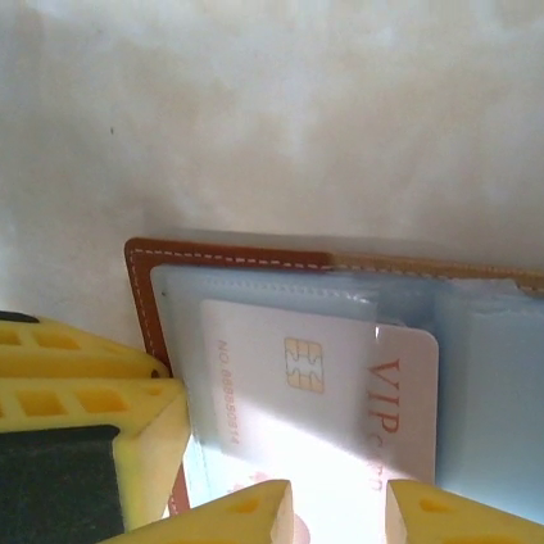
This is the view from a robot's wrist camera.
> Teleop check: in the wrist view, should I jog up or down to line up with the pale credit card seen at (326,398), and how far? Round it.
1 cm up
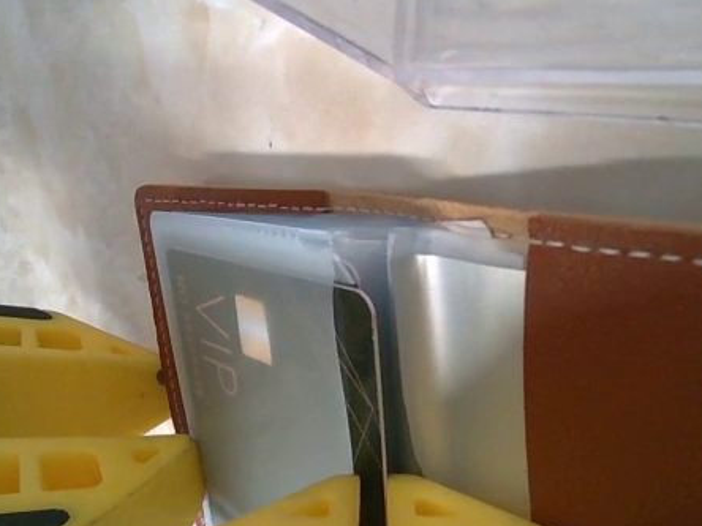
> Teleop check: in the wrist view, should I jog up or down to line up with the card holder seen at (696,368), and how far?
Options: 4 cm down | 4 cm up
4 cm up
